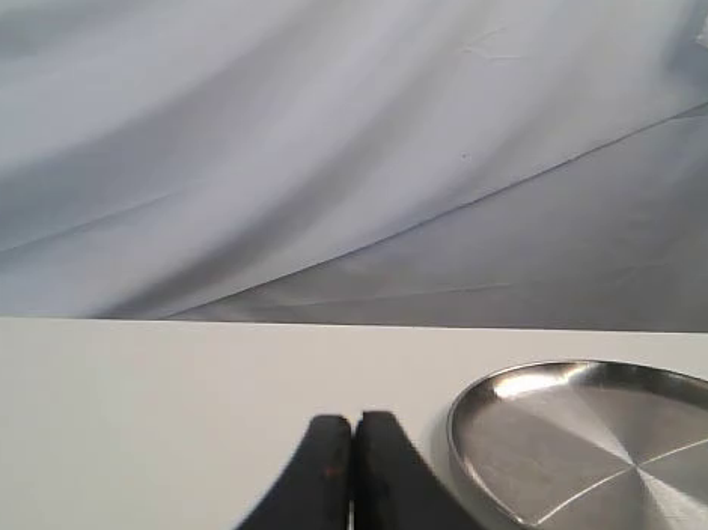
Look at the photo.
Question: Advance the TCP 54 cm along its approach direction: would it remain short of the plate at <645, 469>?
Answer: no

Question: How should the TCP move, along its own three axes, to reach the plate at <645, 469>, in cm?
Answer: 18.5 cm right, 19.3 cm down, 30.0 cm forward

